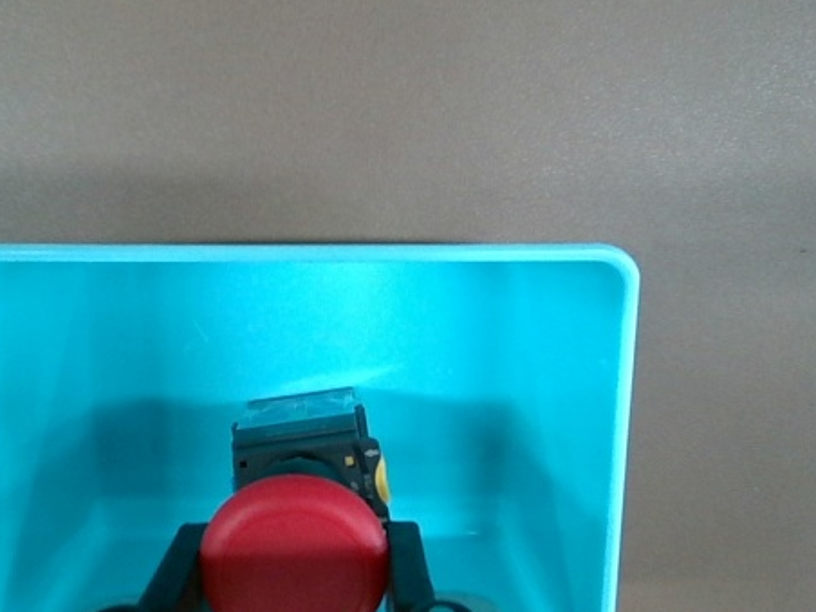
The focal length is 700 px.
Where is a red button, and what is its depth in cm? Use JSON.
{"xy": [296, 567], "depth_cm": 13.8}
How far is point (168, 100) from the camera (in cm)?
19.7
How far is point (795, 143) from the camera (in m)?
0.203
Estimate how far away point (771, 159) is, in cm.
20.3
